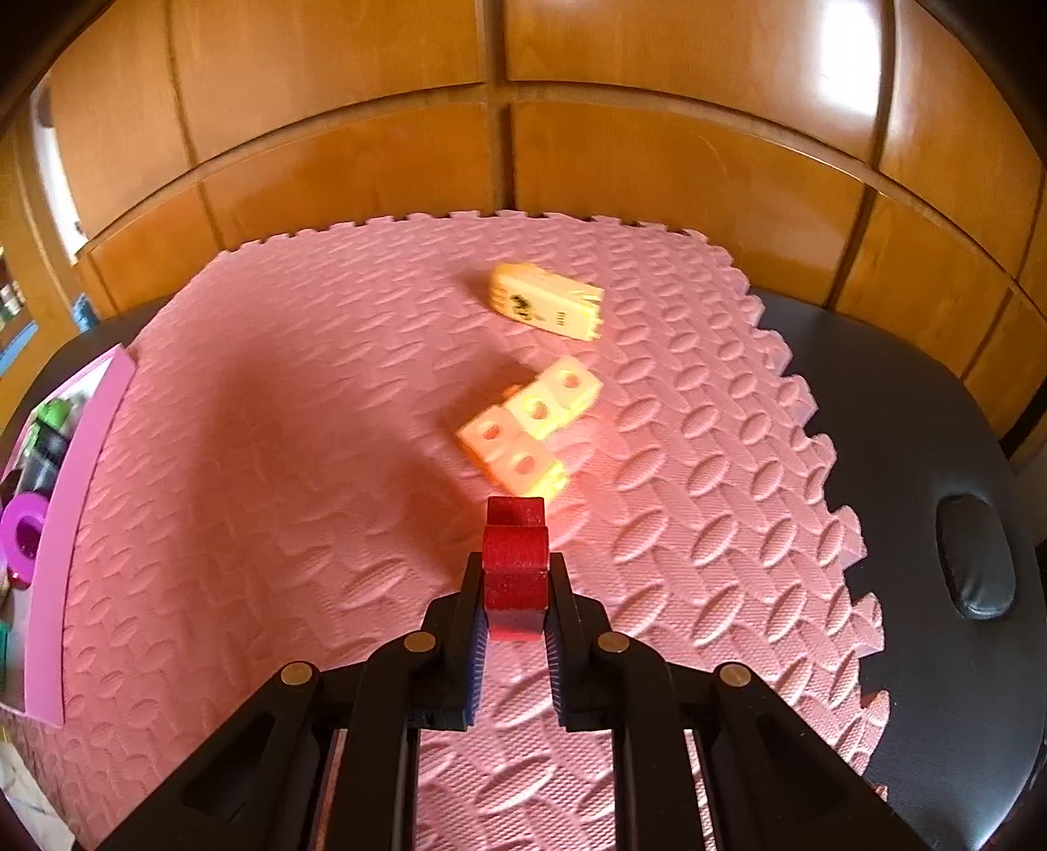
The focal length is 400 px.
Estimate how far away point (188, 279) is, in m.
0.407
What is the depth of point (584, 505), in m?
0.155
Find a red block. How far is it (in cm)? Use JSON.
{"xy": [514, 567], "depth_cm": 9.7}
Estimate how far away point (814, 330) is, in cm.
26.5
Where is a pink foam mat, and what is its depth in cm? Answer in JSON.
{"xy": [262, 459], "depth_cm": 17.1}
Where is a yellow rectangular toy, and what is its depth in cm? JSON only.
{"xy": [547, 302], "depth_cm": 20.1}
